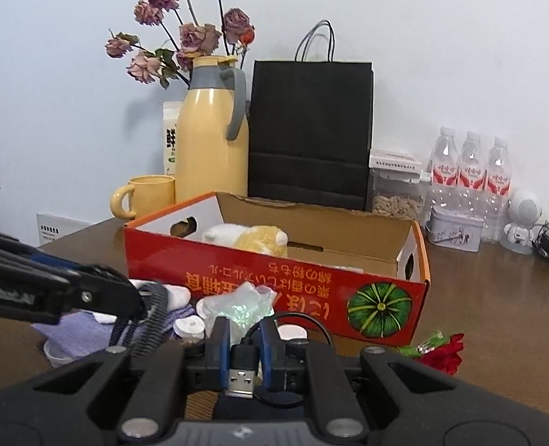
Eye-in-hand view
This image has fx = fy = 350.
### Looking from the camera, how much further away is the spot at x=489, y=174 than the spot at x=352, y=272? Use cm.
Around 32.7 centimeters deeper.

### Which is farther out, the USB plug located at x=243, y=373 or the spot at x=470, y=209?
Farther: the spot at x=470, y=209

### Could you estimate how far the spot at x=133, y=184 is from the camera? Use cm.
I'd say 61.1 centimeters.

